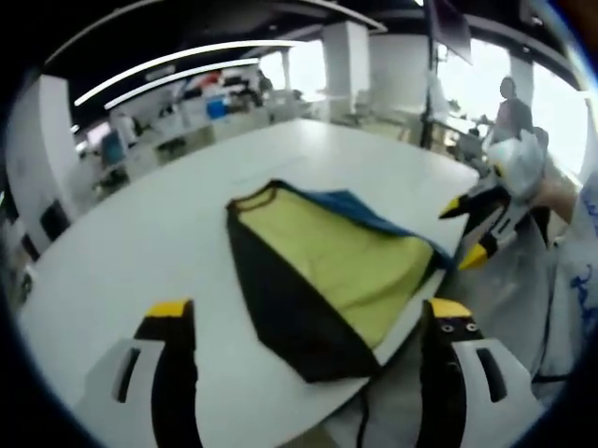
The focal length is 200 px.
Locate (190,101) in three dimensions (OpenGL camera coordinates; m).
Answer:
(-1.381, 1.409, -1.747)

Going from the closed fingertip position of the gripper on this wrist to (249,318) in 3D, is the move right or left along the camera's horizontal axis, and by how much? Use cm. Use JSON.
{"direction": "left", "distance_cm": 8.1}

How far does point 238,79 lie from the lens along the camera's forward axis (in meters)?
3.799

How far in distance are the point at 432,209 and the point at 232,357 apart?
1.676ft

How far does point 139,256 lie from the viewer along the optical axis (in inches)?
13.83

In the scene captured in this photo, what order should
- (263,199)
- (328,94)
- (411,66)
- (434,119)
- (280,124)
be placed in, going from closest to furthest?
(263,199), (434,119), (280,124), (411,66), (328,94)

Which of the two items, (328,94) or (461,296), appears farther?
(328,94)

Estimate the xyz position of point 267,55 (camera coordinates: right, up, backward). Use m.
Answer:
(-1.179, 4.940, -4.373)

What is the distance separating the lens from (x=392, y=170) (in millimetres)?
594

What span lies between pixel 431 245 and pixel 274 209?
335mm

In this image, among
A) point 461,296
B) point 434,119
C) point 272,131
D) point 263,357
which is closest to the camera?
point 263,357

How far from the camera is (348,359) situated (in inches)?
7.31

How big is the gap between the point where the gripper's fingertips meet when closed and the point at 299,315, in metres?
0.132

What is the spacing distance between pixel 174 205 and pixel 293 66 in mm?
5558

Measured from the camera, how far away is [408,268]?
27.0 cm

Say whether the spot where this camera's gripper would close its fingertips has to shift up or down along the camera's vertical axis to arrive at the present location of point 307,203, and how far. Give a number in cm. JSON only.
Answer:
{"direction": "up", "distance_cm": 8.9}

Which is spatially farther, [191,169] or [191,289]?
[191,169]

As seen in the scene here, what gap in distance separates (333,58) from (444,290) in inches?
188.58

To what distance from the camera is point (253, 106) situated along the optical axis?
2.269 metres

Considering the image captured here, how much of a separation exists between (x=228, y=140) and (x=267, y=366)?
110.2 cm

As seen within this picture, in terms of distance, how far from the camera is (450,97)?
2.353 metres

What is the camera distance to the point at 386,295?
261 millimetres

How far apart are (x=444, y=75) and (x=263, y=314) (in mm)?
4282

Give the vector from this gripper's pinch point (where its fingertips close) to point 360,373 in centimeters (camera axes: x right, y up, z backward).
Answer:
(6.5, -13.1, -5.4)

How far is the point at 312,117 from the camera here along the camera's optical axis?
2.364 m

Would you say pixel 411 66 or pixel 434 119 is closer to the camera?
pixel 434 119

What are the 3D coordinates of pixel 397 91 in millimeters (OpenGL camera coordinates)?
(2025, 2881, -3457)
